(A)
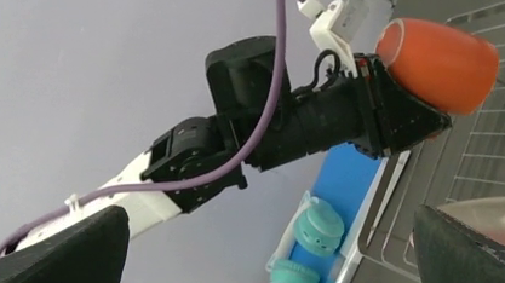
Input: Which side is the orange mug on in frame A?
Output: right
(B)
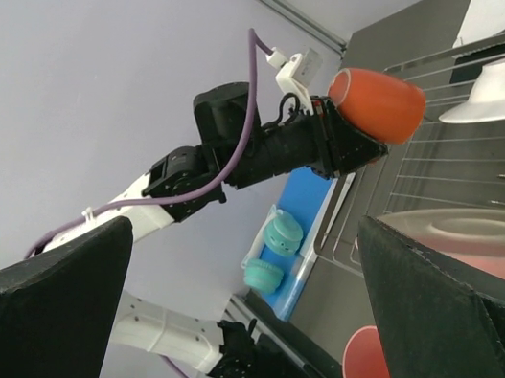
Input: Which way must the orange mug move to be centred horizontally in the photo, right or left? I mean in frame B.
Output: left
